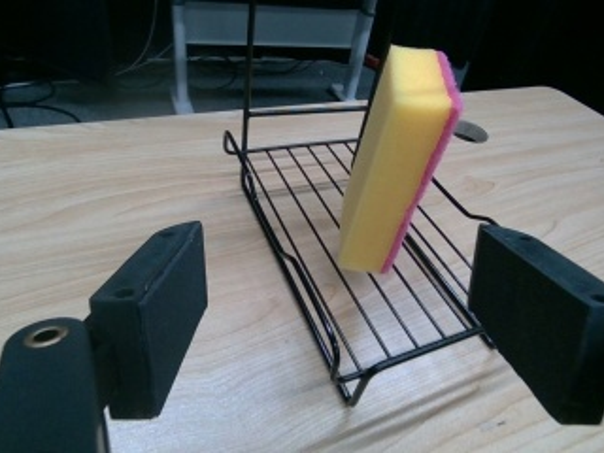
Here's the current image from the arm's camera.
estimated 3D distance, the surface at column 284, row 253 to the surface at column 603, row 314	23 cm.
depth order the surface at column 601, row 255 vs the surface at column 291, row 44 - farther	The surface at column 291, row 44.
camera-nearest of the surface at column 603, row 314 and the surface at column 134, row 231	The surface at column 603, row 314.
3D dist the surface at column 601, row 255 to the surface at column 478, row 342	17 cm.
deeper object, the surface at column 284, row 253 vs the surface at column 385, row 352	The surface at column 284, row 253.
